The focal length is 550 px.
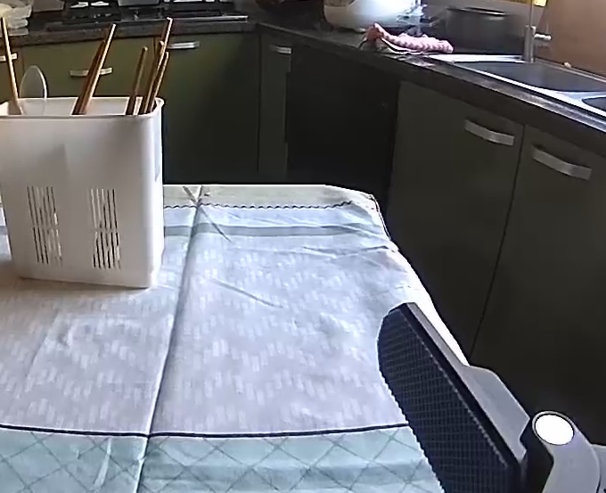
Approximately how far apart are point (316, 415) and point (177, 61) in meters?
1.722

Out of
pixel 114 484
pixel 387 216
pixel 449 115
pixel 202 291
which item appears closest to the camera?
pixel 114 484

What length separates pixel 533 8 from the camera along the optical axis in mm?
1415

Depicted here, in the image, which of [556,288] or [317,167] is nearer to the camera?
[556,288]

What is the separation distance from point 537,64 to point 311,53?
67.2 centimetres

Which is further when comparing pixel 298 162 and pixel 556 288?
pixel 298 162

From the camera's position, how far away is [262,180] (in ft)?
7.072

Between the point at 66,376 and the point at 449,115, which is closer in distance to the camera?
the point at 66,376

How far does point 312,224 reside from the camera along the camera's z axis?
605 mm

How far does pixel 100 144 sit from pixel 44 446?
0.229 m

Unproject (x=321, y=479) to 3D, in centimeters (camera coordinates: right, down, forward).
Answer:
(1.8, 13.7, 30.7)

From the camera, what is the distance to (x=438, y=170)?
3.773ft

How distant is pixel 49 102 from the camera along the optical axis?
431 mm

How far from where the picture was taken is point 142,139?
1.308ft

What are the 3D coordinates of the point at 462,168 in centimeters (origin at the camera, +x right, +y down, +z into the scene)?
(32.8, -14.6, 107.7)

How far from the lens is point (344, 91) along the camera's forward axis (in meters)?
1.442

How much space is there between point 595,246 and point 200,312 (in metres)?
0.658

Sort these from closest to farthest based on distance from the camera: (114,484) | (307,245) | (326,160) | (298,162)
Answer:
(114,484) < (307,245) < (326,160) < (298,162)

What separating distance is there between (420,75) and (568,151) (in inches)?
16.81

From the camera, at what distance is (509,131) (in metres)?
0.937

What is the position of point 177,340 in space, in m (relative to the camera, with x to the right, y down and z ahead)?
(-0.092, 0.073, 0.405)

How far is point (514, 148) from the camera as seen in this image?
92.9cm

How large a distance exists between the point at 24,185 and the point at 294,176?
56.95 inches
